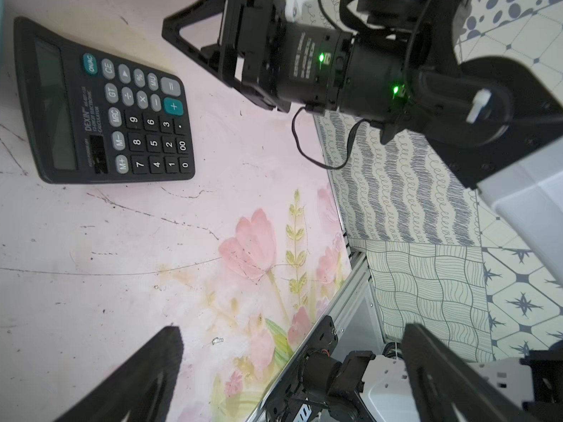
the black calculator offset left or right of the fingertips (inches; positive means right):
-7.1
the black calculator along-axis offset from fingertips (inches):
7.2
